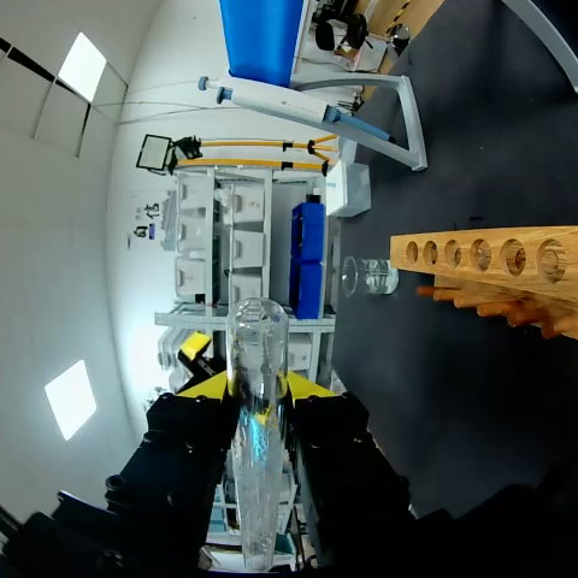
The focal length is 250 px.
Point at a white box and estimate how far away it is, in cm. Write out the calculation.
Pixel: (247, 243)
Edge pixels: (247, 231), (247, 266)
Size in pixels = 266 - 231 = 35 px
Real size ~ 24.2 cm
Depth = focal length * real size / size in pixels = 250 * 24.2 / 35 = 172.9 cm
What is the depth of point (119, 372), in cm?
257.4
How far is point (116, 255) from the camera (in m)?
2.375
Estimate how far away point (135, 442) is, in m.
2.731
